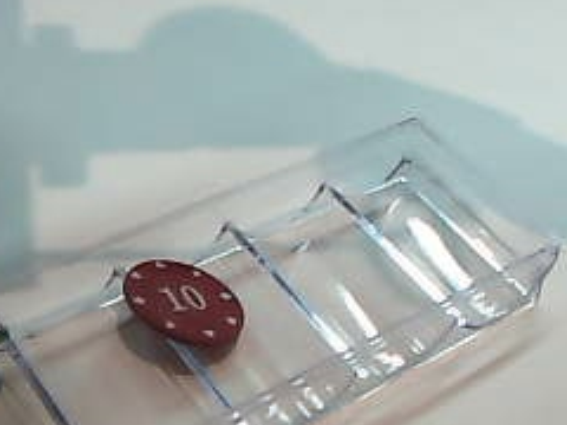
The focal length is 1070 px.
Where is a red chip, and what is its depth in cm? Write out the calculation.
Pixel: (183, 301)
Opposite edges: (126, 274), (240, 331)
Span in pixels = √((240 − 126)² + (331 − 274)²) = 127 px
Actual span ≈ 3.9 cm
Depth = focal length × actual span / span in pixels = 1070 × 3.9 / 127 = 32.9 cm
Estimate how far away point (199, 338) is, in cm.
31.7
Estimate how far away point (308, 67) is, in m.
0.44
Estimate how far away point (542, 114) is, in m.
0.44
